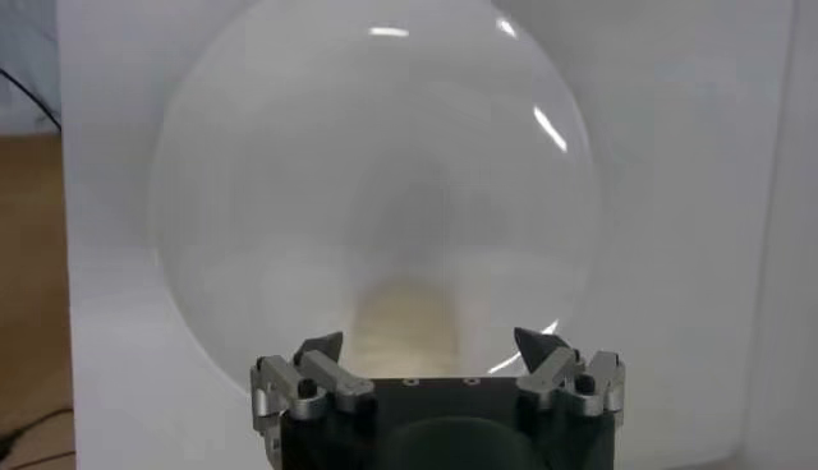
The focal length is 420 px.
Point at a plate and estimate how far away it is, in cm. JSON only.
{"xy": [256, 192], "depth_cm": 28.3}
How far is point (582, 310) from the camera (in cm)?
36.3
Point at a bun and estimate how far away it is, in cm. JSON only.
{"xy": [407, 322], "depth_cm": 32.0}
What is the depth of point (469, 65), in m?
0.30
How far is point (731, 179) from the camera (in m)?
0.39
